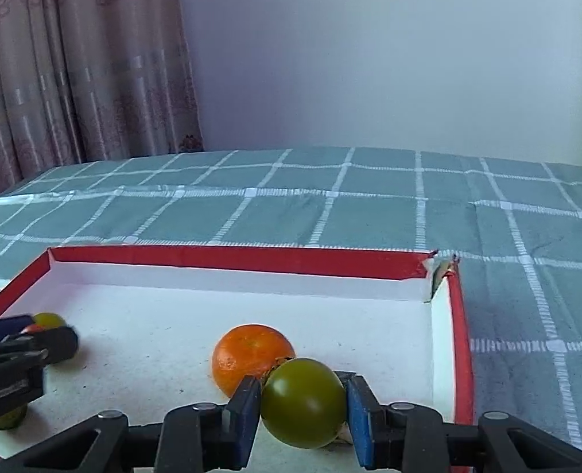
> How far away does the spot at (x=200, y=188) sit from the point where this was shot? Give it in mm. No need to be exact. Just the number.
507
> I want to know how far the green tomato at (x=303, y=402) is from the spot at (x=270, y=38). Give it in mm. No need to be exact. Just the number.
1164
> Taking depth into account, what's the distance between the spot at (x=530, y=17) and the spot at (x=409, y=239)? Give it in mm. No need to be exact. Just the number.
773
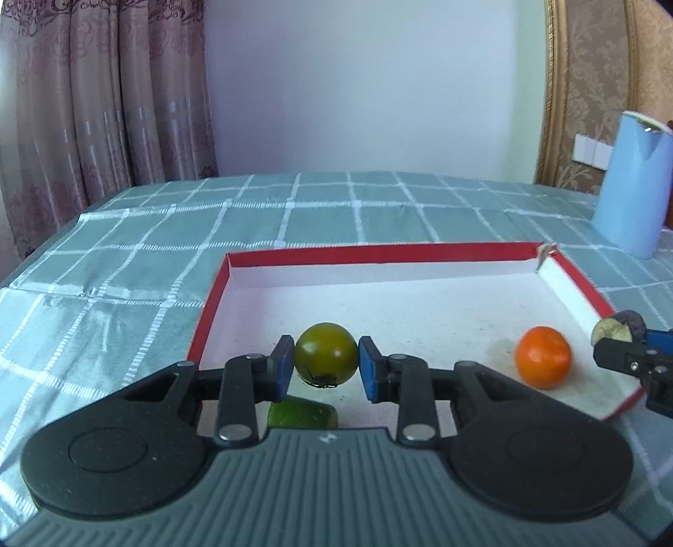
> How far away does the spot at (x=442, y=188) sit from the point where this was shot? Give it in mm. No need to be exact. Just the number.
518
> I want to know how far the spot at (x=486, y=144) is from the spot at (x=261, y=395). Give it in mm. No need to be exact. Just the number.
1095
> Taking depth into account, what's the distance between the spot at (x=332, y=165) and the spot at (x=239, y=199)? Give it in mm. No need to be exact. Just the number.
731
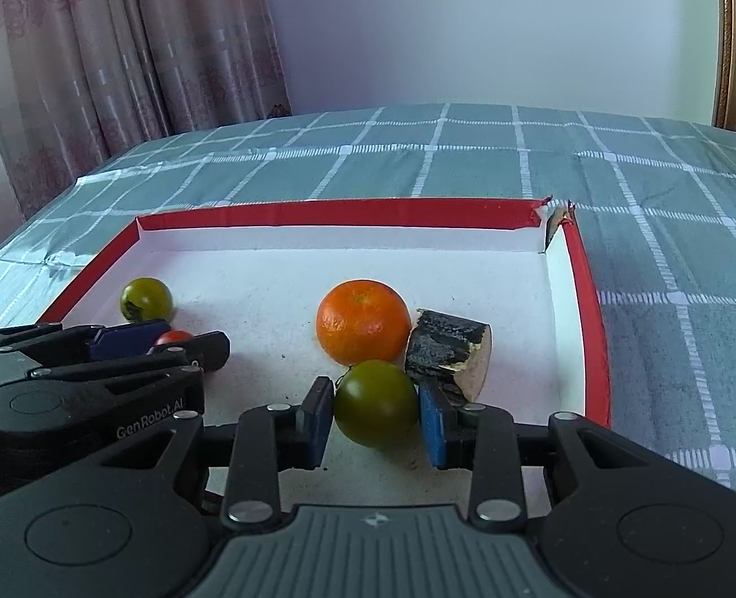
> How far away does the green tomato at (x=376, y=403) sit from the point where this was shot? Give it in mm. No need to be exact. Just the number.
133
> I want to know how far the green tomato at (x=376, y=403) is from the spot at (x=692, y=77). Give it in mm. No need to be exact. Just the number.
1006
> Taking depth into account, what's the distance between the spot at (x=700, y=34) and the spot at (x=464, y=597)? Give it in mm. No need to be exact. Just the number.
1046
